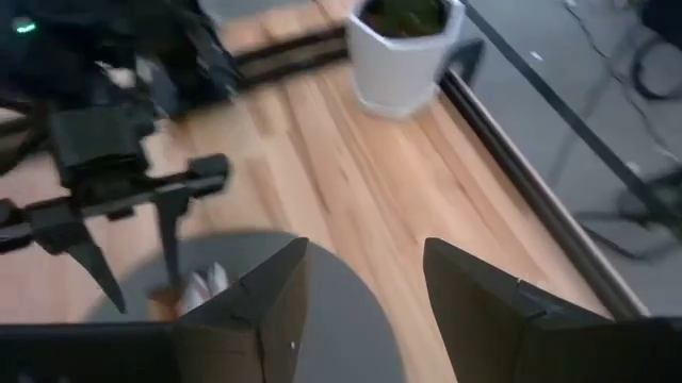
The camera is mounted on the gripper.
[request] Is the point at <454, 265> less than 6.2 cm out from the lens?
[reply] No.
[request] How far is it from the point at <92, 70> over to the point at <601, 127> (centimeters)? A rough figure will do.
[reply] About 188 cm.
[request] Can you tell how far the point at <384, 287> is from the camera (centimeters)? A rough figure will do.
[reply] About 40 cm.
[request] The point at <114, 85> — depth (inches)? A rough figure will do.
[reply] About 12 in.
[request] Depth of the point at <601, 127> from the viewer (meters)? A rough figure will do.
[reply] About 1.53 m.
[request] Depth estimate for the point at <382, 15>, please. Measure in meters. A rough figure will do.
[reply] About 0.42 m.
